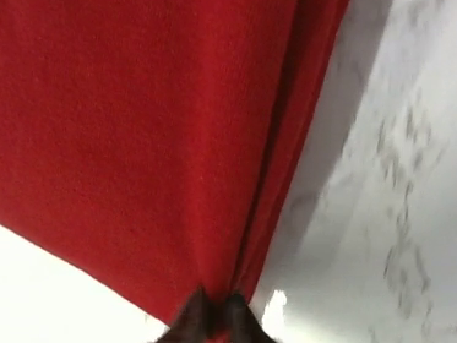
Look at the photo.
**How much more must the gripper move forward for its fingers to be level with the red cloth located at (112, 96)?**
Looking down the gripper's axis, the fingertips are behind the red cloth located at (112, 96) by 51 mm.

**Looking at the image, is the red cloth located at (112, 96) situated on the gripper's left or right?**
Relative to the end effector, the red cloth located at (112, 96) falls on the left.

